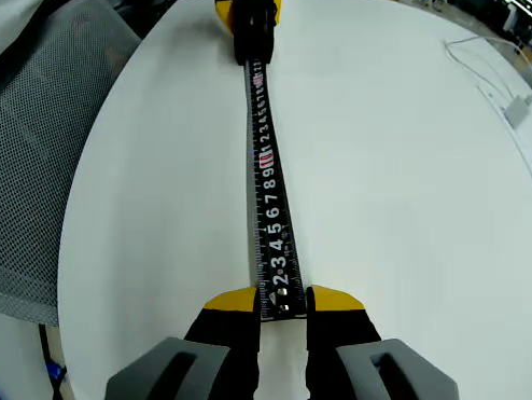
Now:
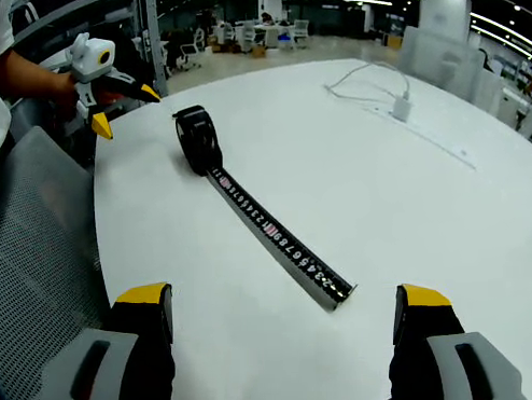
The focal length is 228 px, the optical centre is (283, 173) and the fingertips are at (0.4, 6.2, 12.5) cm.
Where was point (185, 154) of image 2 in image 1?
[234, 35]
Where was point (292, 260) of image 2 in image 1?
[260, 217]
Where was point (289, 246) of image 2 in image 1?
[272, 194]
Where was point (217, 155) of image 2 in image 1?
[266, 44]
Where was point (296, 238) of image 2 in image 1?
[285, 188]
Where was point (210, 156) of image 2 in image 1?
[258, 43]
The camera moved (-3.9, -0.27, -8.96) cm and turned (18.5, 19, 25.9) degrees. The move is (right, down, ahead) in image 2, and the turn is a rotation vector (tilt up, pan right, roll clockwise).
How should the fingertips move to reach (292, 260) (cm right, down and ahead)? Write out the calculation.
In image 1: (260, 217)
Lens distortion: small
With the camera's turn undone = (260, 217) rotated by (-18.5, -19, -25.9) degrees = (218, 334)
Parallax in x = 218 - 292 = -74 px
Pixels from centre = 218 - 283 = -65 px
Depth = (focal length · move right - pixels from centre · move ahead) / parallax = (228 · (-3.9) - (-65) · (-8.96)) / (-74) = (-889.2 - 582.4) / (-74) = -1471.6 / (-74) = 19.9 cm
Right of the camera ≈ 0.8 cm
Down from the camera ≈ 8.0 cm
Offset = (right, down, depth) - fingertips = (0.8, 8.0, 19.9) - (0.4, 6.2, 12.5) = (0.4, 1.8, 7.4) cm
Between the fingers? no
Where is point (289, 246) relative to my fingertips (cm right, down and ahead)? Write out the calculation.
In image 1: (272, 194)
Lens distortion: small
With the camera's turn undone = (272, 194) rotated by (-18.5, -19, -25.9) degrees = (220, 298)
Parallax in x = 220 - 289 = -69 px
Pixels from centre = 220 - 283 = -63 px
Depth = (focal length · move right - pixels from centre · move ahead) / parallax = (228 · (-3.9) - (-63) · (-8.96)) / (-69) = (-889.2 - 564.48) / (-69) = -1453.68 / (-69) = 21.1 cm
Right of the camera ≈ 0.5 cm
Down from the camera ≈ 7.0 cm
Offset = (right, down, depth) - fingertips = (0.5, 7.0, 21.1) - (0.4, 6.2, 12.5) = (0.1, 0.8, 8.6) cm
Between the fingers? no
